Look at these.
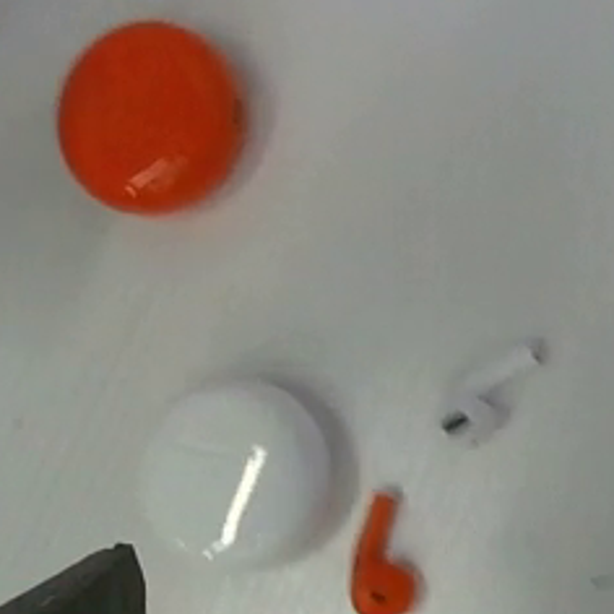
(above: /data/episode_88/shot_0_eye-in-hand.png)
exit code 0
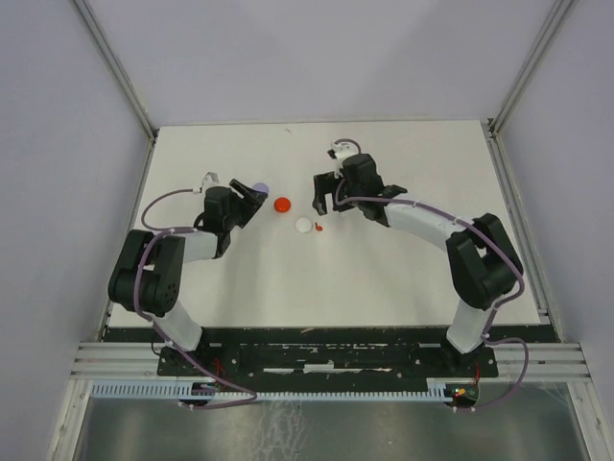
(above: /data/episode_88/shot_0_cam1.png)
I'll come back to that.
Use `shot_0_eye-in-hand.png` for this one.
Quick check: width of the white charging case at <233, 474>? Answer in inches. I'd estimate 1.8 inches.
